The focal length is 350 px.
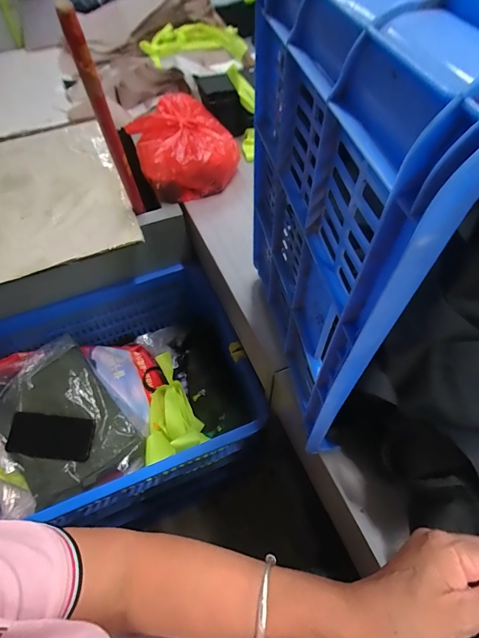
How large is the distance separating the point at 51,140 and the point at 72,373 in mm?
531

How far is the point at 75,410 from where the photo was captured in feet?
2.328

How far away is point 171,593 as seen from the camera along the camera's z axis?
292 mm

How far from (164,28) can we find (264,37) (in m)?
0.927

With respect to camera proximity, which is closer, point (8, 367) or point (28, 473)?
point (28, 473)

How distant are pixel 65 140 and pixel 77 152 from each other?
5.2cm

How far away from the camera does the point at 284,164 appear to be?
327 millimetres

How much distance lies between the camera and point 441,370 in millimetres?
329

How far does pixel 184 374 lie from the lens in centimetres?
87.8

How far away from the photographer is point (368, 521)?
39.6 centimetres

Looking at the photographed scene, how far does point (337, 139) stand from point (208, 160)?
0.498 metres

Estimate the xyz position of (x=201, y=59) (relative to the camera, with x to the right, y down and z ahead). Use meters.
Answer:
(-0.104, -0.707, 0.942)

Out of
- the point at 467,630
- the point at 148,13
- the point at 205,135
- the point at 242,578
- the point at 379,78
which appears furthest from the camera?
the point at 148,13

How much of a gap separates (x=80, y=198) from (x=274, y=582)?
72.1 cm

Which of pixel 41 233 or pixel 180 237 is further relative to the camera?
pixel 180 237

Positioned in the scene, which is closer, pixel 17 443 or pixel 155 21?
pixel 17 443

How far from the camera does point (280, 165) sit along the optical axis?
13.00 inches

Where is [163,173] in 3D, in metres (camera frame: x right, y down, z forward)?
(-0.150, -0.288, 0.684)

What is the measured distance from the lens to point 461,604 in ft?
0.757

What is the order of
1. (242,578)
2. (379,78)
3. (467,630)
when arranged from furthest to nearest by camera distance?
(242,578) > (467,630) > (379,78)

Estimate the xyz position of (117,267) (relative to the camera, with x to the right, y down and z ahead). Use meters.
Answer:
(-0.261, -0.109, 0.737)

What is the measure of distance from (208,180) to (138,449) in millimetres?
559

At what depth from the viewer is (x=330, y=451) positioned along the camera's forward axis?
0.428 m
